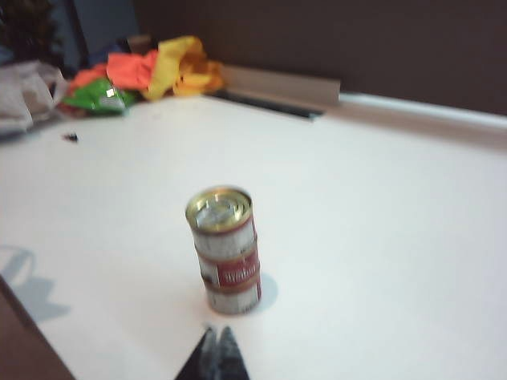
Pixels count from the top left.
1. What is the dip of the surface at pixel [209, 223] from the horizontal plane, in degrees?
9
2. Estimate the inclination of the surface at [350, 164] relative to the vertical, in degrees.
90
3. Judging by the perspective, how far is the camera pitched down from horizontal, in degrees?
31
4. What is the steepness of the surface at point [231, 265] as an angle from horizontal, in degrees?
86
